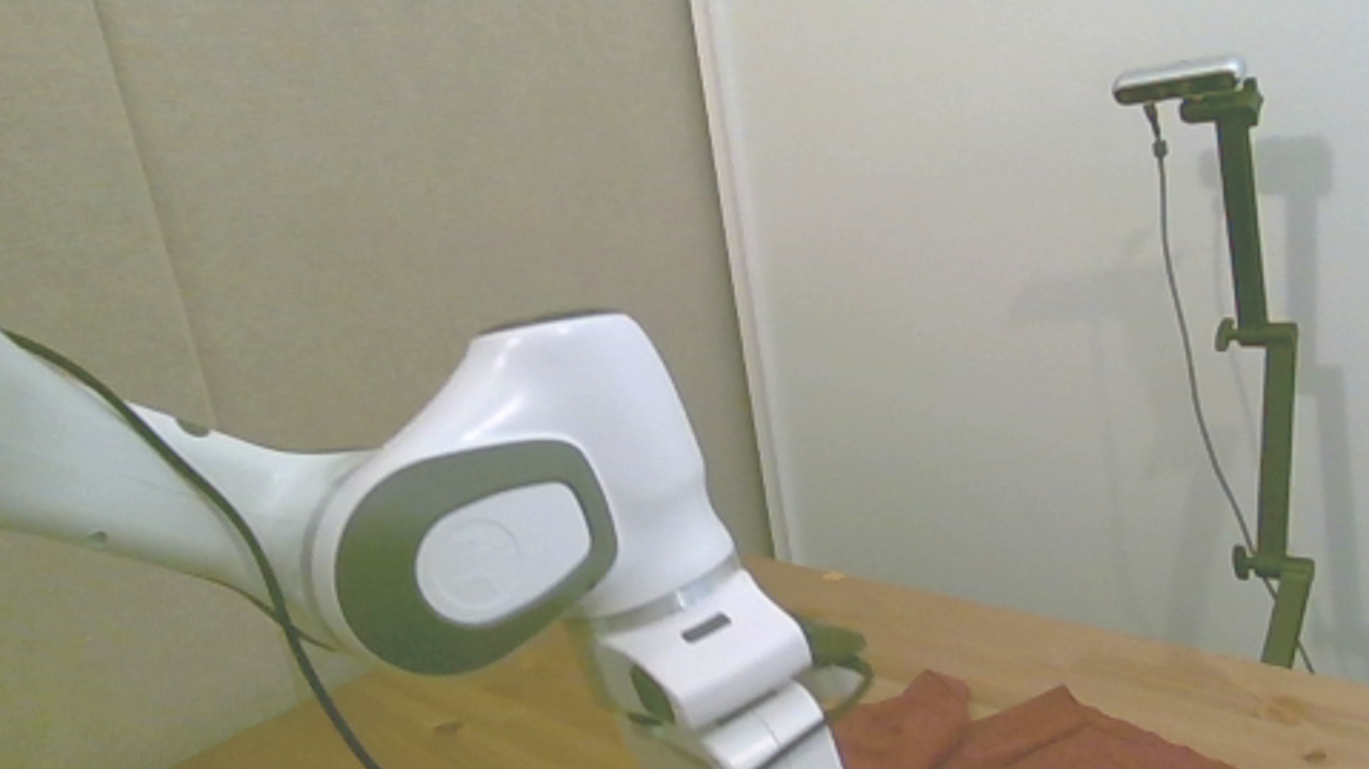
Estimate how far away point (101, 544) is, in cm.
45.7
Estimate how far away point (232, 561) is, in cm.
49.0
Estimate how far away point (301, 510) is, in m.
0.478
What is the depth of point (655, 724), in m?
0.511
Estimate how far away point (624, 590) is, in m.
0.484
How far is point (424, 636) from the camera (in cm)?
41.7
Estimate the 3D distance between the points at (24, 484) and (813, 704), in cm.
31.8
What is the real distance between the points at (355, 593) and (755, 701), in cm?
16.3
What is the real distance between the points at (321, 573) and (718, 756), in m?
0.170
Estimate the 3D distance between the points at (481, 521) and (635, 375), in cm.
9.6
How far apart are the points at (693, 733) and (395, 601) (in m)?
0.132
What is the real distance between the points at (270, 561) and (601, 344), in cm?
17.7
